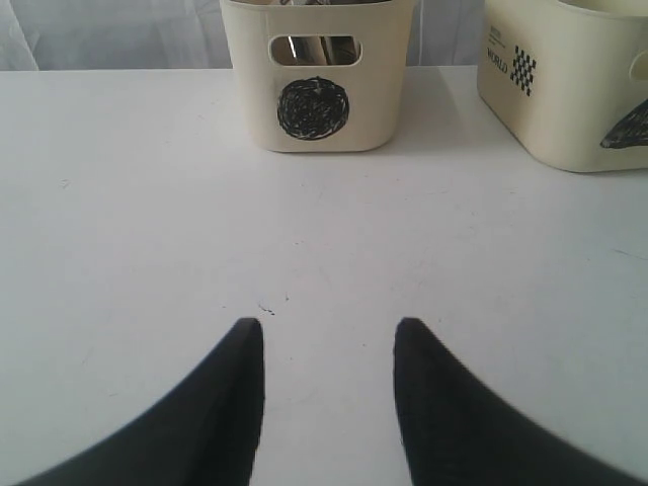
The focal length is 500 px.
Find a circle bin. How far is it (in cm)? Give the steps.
Position in the image: (302, 108)
Endpoints: (236, 75), (403, 75)
Span in pixels = 403 - 236 = 167 px
Actual span ≈ 15.4 cm
Depth = focal length · actual span / span in pixels = 500 · 15.4 / 167 = 46.1 cm
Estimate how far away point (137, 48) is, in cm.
74.6
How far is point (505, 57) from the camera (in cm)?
50.9
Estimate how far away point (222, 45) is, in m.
0.739
